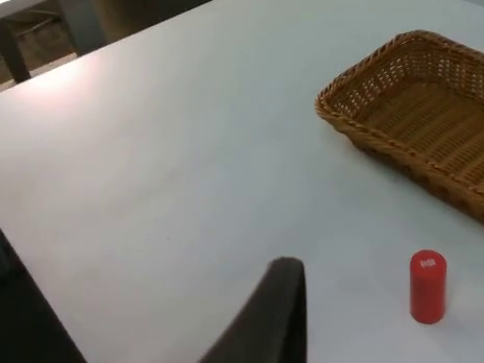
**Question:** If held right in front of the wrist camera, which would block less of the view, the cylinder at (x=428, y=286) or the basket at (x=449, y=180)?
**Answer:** the cylinder

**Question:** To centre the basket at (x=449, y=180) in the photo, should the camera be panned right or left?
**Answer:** right

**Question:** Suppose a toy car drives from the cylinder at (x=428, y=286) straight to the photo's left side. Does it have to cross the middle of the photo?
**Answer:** yes

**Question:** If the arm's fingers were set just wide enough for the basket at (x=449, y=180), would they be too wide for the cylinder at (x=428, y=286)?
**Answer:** yes

